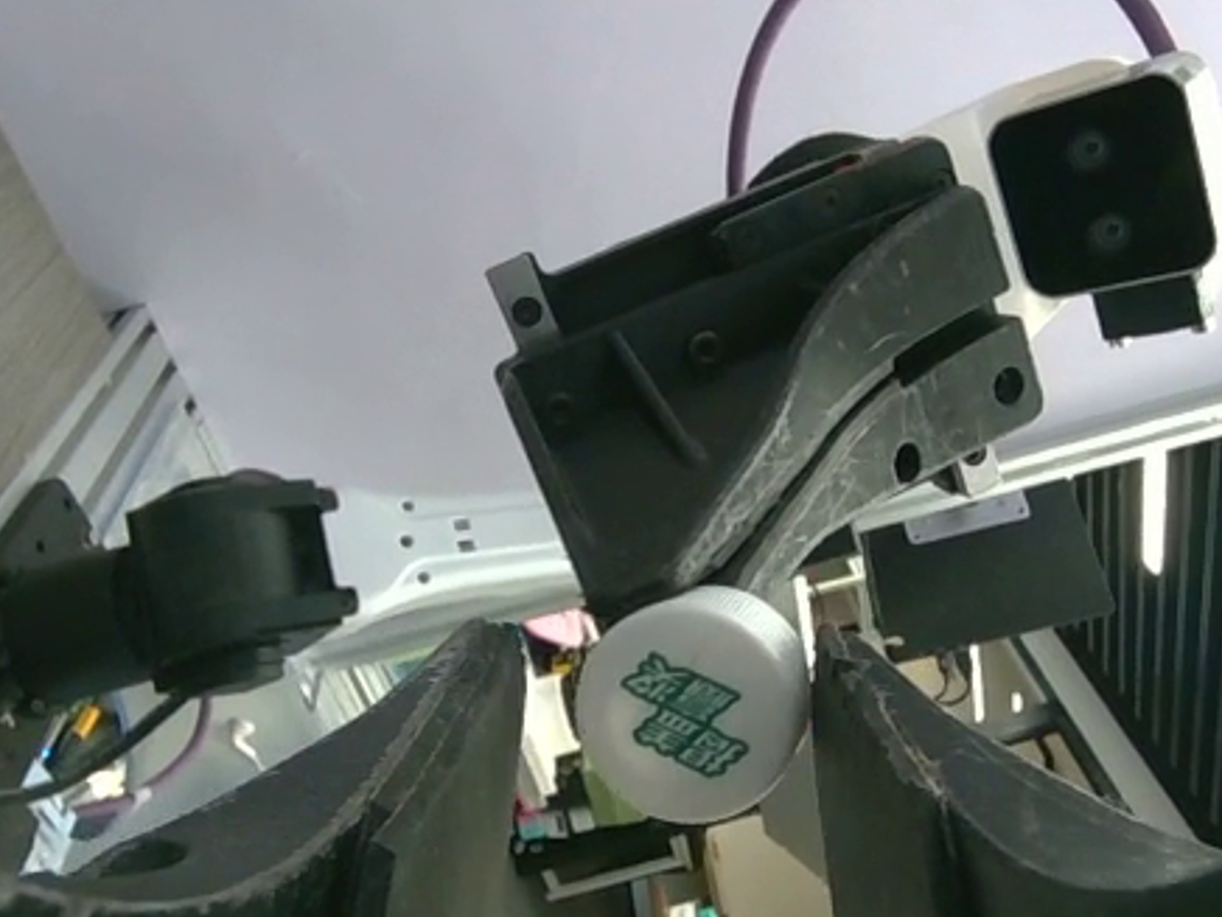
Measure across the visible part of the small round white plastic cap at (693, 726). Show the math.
Real size ≈ 3.0 cm
Endpoints: (693, 590), (693, 823)
Size in the image = 823 − 590 = 233 px
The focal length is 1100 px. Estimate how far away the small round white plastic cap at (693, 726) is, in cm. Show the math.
Distance = focal length × real size / size in the image = 1100 × 3.0 / 233 = 14.2 cm
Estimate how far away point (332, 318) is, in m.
0.747
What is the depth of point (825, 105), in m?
0.726
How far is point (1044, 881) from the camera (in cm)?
6.0
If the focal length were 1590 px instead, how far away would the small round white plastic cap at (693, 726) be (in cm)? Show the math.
Distance = focal length × real size / size in the image = 1590 × 3.0 / 233 = 20.5 cm
